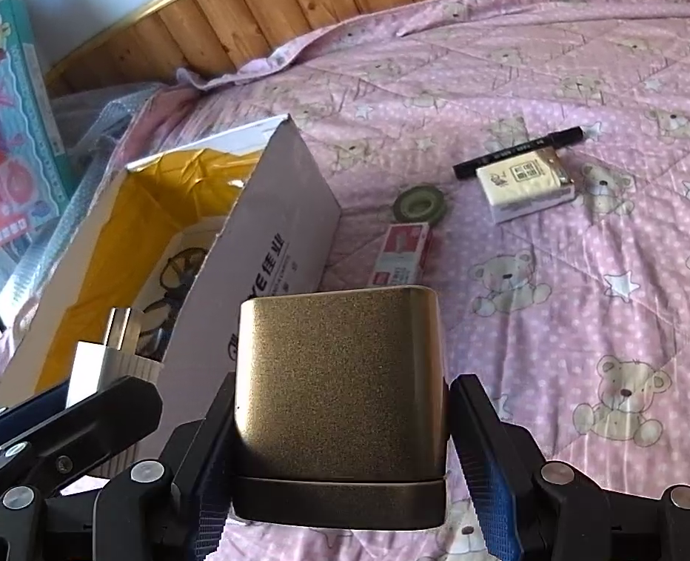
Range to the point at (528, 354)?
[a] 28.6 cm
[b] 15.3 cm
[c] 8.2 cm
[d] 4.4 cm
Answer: [a] 28.6 cm
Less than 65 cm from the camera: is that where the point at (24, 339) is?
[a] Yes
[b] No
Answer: [a] Yes
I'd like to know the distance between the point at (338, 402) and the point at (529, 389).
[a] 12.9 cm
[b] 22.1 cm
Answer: [b] 22.1 cm
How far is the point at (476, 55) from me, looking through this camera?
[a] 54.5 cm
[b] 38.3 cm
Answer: [a] 54.5 cm
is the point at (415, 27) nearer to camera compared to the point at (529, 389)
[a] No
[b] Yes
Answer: [a] No
